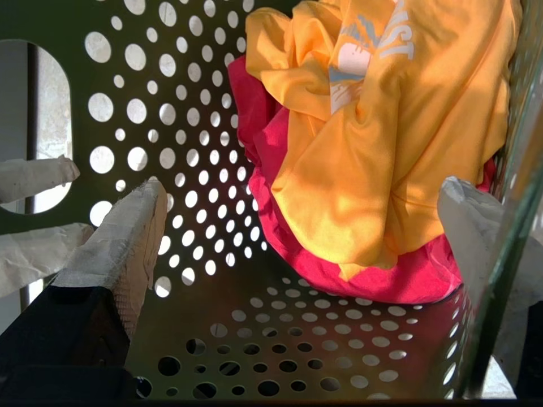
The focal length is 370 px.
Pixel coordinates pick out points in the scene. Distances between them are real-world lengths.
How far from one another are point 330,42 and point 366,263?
7.02 inches

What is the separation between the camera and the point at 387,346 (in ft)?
0.976

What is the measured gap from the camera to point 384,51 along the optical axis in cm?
26.5

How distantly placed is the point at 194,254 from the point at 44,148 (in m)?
0.700

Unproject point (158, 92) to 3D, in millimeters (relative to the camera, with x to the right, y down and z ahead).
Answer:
(-78, -76, 252)

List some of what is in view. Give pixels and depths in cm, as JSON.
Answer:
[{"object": "oval handle cut-out", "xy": [22, 124], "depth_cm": 84.9}]

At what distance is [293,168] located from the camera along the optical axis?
28.8cm

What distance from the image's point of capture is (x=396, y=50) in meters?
0.263

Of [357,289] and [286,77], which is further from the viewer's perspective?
[357,289]

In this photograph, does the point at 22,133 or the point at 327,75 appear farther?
the point at 22,133

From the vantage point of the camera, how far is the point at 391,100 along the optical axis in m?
0.262

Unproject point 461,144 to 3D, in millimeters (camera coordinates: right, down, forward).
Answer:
(145, -45, 278)

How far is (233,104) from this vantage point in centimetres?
34.2

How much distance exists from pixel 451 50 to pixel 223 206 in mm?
222

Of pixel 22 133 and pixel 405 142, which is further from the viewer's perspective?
pixel 22 133

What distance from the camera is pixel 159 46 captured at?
244 mm

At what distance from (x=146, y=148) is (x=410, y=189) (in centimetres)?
20.1

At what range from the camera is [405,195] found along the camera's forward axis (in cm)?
29.2
